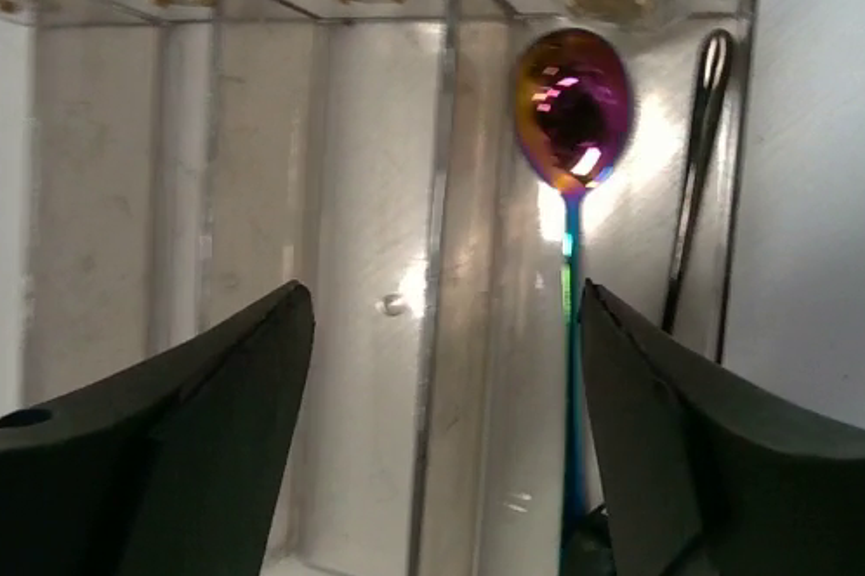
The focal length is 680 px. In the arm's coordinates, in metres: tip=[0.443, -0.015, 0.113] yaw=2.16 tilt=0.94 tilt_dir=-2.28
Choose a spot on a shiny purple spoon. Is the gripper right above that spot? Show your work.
Shiny purple spoon: pixel (574, 113)
Where the gripper would land: (553, 275)
Error right in the image ≈ 0.011 m
Error up in the image ≈ 0.053 m
Image right, in the arm's axes = (cos(yaw), sin(yaw)) = (cos(2.16), sin(2.16)) = (-0.556, 0.831)
Image up, in the arm's axes = (-sin(yaw), cos(yaw)) = (-0.831, -0.556)
Move = error right × image right + error up × image up = 0.011 × (-0.556, 0.831) + 0.053 × (-0.831, -0.556) = (-0.050, -0.020) m
New position = tip + move = (0.443, -0.015) + (-0.050, -0.020) = (0.393, -0.035) m
Distance to move = √((-0.050)² + (-0.020)²) = 0.054 m
Lined up (within 0.02 m)? 0.054 ≥ 0.02, so no
